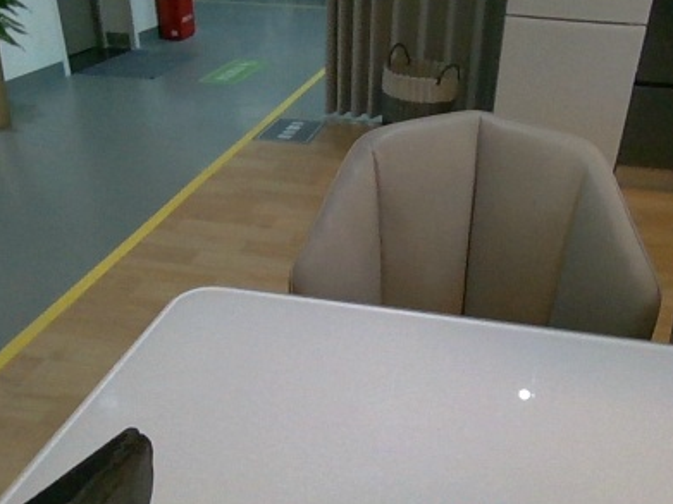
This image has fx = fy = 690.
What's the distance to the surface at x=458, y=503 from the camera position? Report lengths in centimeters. 54 cm
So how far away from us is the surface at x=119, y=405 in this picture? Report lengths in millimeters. 666 mm
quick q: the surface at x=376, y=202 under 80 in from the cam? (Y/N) Y
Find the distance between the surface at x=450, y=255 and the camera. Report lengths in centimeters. 88 cm
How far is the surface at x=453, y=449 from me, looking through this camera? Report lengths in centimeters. 60 cm
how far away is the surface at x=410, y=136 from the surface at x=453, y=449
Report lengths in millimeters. 405 mm
